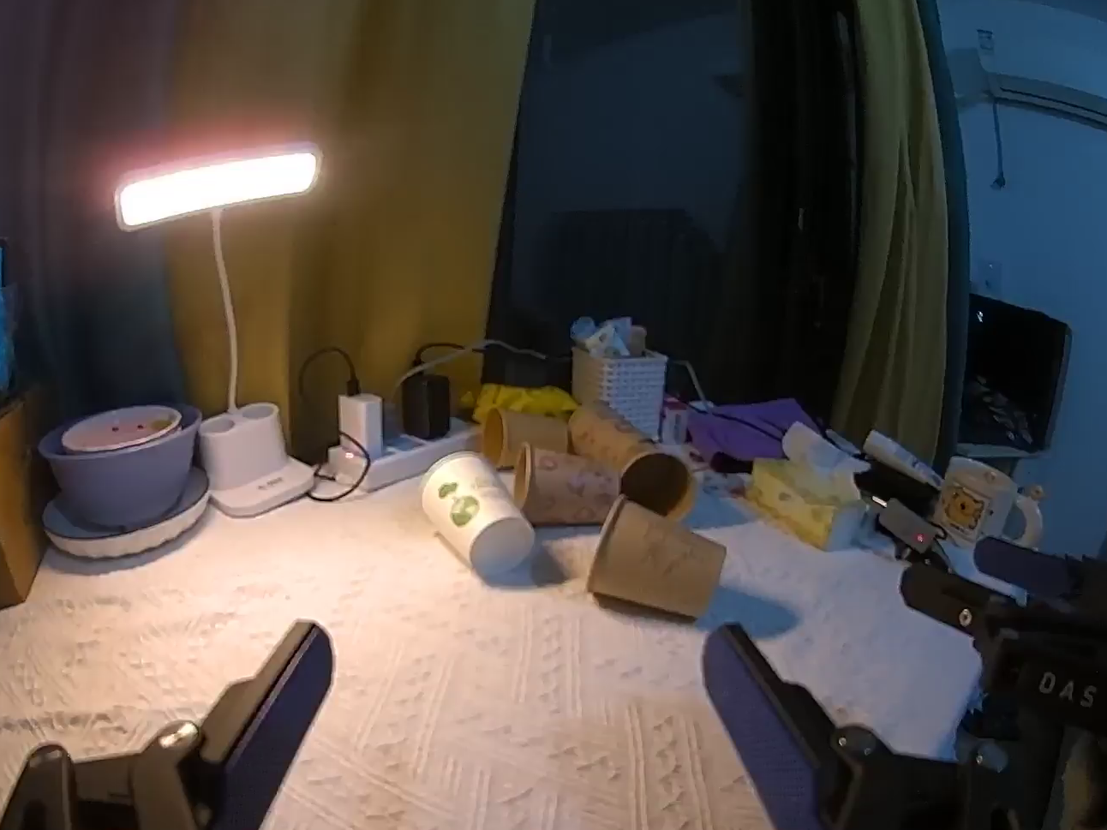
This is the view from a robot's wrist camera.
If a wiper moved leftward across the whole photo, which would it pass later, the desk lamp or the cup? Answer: The desk lamp.
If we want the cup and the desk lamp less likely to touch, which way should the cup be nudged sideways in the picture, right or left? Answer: Right.
